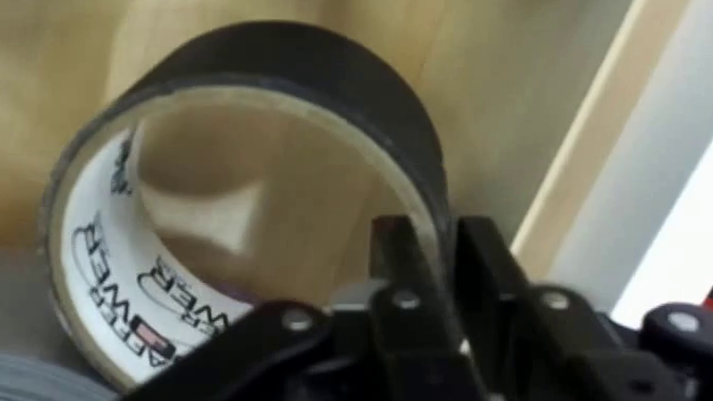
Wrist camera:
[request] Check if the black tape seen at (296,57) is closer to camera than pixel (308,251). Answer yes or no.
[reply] Yes
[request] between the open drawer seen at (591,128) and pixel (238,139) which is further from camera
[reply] pixel (238,139)
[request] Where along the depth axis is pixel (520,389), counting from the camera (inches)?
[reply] 5.3 inches from the camera.
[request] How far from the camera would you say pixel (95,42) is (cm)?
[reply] Its depth is about 20.8 centimeters.
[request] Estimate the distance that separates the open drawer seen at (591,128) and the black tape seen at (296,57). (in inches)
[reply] About 2.4 inches, straight-line.
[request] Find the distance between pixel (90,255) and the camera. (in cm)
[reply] Roughly 17.6 centimeters from the viewpoint.
